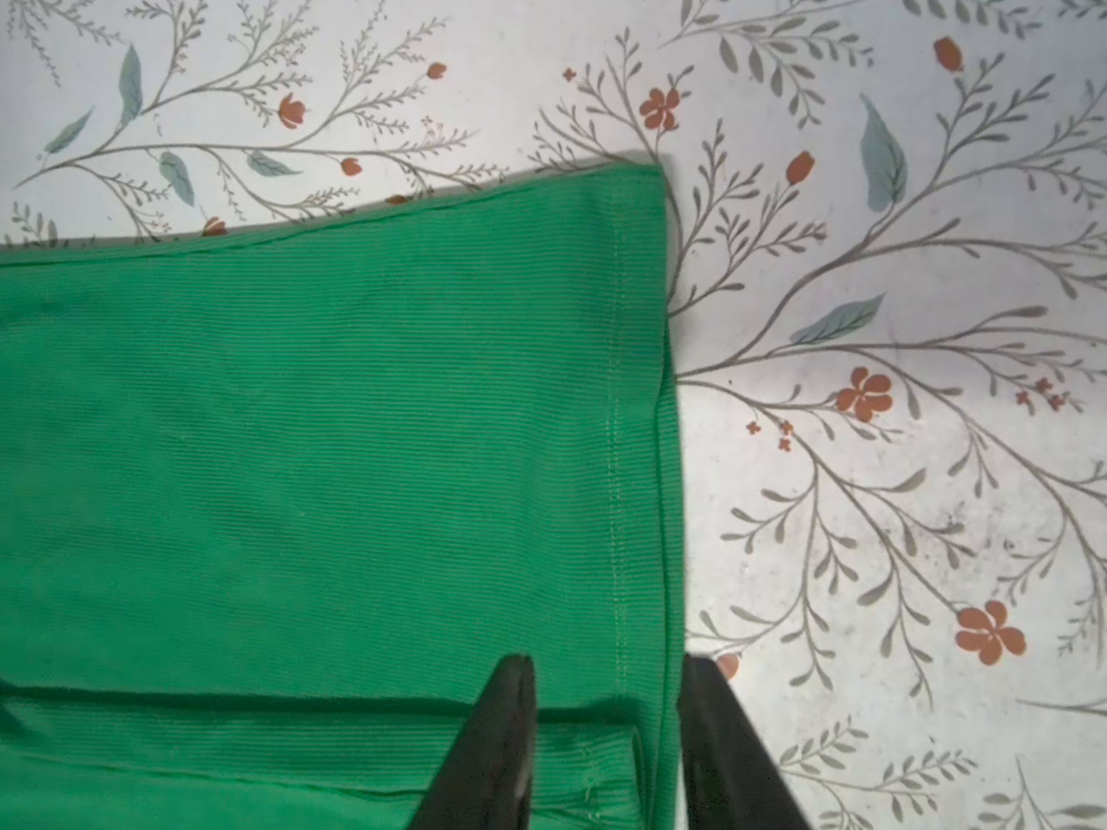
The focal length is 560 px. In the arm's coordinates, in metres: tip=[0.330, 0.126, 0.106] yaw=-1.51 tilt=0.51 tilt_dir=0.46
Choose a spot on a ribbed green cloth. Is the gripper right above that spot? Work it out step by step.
Ribbed green cloth: at (216, 490)
Going straight down, the gripper lands at: (662, 532)
Gap right in the picture ≈ -0.171 m
Gap up in the picture ≈ 0.007 m
Picture right, in the arm's axes = (cos(yaw), sin(yaw)) = (cos(-1.51), sin(-1.51)) = (0.061, -0.998)
Picture up, in the arm's axes = (-sin(yaw), cos(yaw)) = (0.998, 0.061)
Move = gap right * picture right + gap up * picture up = -0.171 * (0.061, -0.998) + 0.007 * (0.998, 0.061) = (-0.003, 0.171) m
Goal = tip + move = (0.330, 0.126) + (-0.003, 0.171) = (0.327, 0.297) m
Distance to move = sqrt((-0.003)^2 + 0.171^2) = 0.171 m
Lined up (within 0.02 m)? 0.171 >= 0.02, so no
